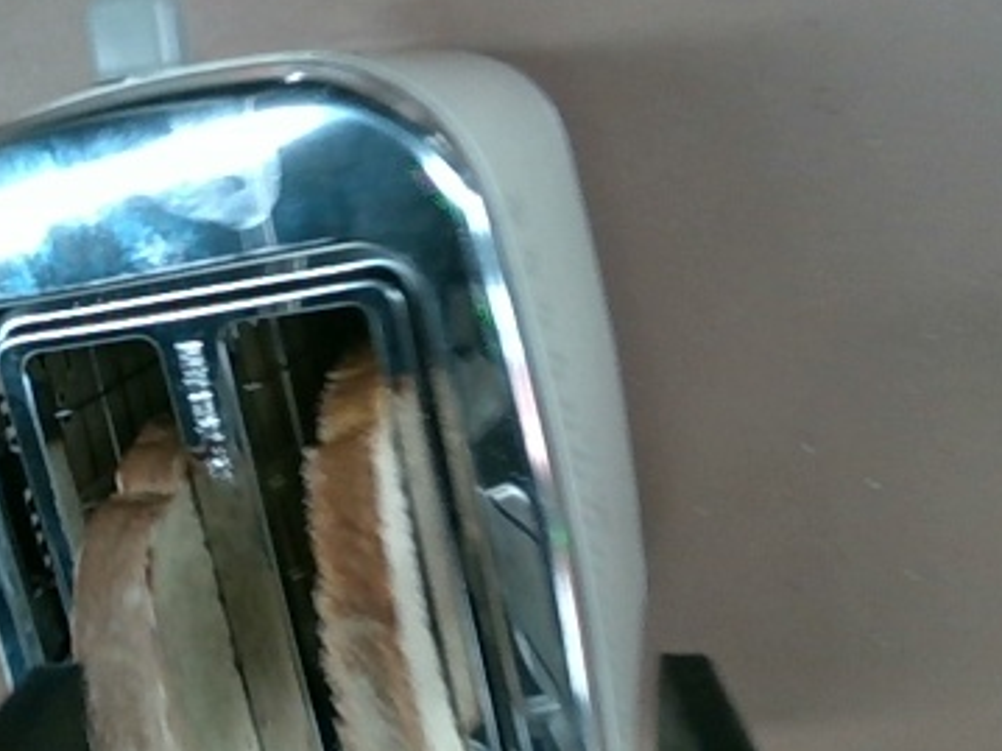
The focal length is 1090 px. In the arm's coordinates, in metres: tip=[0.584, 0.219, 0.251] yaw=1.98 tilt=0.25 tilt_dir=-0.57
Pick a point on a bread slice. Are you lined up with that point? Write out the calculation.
Bread slice: at (369, 484)
Spot straight below the gripper: (474, 481)
Offset right in the picture ≈ -0.019 m
Offset up in the picture ≈ 0.006 m
Picture right, in the arm's axes = (cos(yaw), sin(yaw)) = (cos(1.98), sin(1.98)) = (-0.398, 0.917)
Picture up, in the arm's axes = (-sin(yaw), cos(yaw)) = (-0.917, -0.398)
Move = offset right * picture right + offset up * picture up = -0.019 * (-0.398, 0.917) + 0.006 * (-0.917, -0.398) = (0.002, -0.020) m
Target = tip + move = (0.584, 0.219) + (0.002, -0.020) = (0.586, 0.199) m
Length of the move = sqrt(0.002^2 + (-0.020)^2) = 0.02010 m
Lined up (within 0.02 m)? 0.02010 >= 0.02, so no
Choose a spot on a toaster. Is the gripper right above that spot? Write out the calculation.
Toaster: at (166, 252)
Spot straight below the gripper: (474, 481)
Offset right in the picture ≈ -0.068 m
Offset up in the picture ≈ 0.052 m
Picture right, in the arm's axes = (cos(yaw), sin(yaw)) = (cos(1.98), sin(1.98)) = (-0.398, 0.917)
Picture up, in the arm's axes = (-sin(yaw), cos(yaw)) = (-0.917, -0.398)
Move = offset right * picture right + offset up * picture up = -0.068 * (-0.398, 0.917) + 0.052 * (-0.917, -0.398) = (-0.021, -0.083) m
Target = tip + move = (0.584, 0.219) + (-0.021, -0.083) = (0.563, 0.136) m
Length of the move = sqrt((-0.021)^2 + (-0.083)^2) = 0.086 m
Lined up (within 0.02 m)? 0.086 >= 0.02, so no
